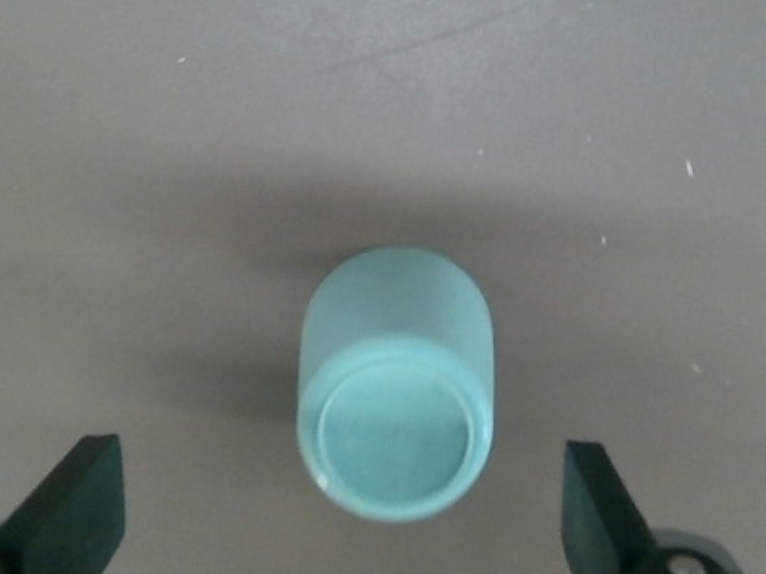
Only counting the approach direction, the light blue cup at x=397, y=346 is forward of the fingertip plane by 49 millimeters.
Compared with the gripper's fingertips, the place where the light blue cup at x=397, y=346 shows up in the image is higher.
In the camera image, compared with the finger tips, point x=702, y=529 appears lower.
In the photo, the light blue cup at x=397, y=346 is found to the right of the gripper.
